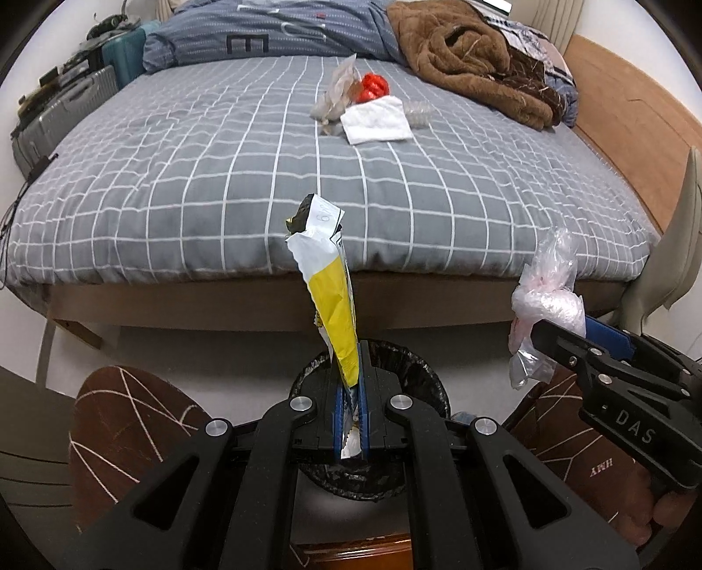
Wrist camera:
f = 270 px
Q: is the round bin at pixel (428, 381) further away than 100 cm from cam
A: No
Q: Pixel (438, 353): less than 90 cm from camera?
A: Yes
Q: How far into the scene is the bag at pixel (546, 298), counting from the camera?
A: Roughly 13.3 cm
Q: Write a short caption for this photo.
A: Black grippers hold crumpled packaging in a bedroom, above a lined waste bin.
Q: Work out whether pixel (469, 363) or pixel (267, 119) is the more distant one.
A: Pixel (469, 363)
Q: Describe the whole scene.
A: A bed with a grey and white checked cover fills the upper part of the view, with a brown blanket and a few crumpled items on it. In front, black gripper jaws hold a yellow and white wrapper over a bin with a black liner, while another gripper on the right holds clear plastic. Suitcases stand to the left of the bed.
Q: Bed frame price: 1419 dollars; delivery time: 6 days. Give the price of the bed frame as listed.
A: The bed frame is listed at 1419 dollars.
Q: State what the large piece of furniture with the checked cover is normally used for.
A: It is a bed, normally used for sleeping and resting.
